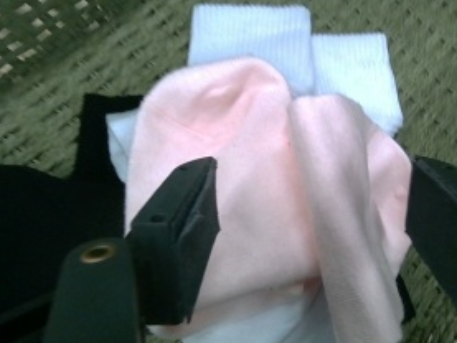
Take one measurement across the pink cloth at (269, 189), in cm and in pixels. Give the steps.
Physical size ≈ 9.3 cm
Endpoints: (259, 310), (280, 75)
Size in pixels = √((280 - 259)² + (310 - 75)²) = 236 px
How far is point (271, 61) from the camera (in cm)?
19.7
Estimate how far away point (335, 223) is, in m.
0.09
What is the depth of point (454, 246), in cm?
7.9
